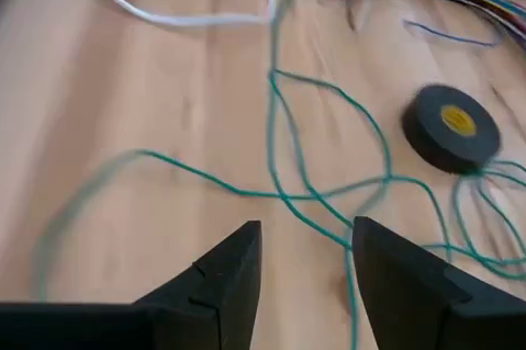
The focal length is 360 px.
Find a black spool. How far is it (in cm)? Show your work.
Location: (452, 133)
Edges: (416, 96), (485, 164)
Apparent size = √((485 - 416)² + (164 - 96)²) = 97 px
Physical size ≈ 7.1 cm
Distance from the camera = focal length · physical size / apparent size = 360 · 7.1 / 97 = 26.4 cm
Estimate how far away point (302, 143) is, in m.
0.246
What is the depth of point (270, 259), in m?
0.196
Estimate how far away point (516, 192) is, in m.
0.280
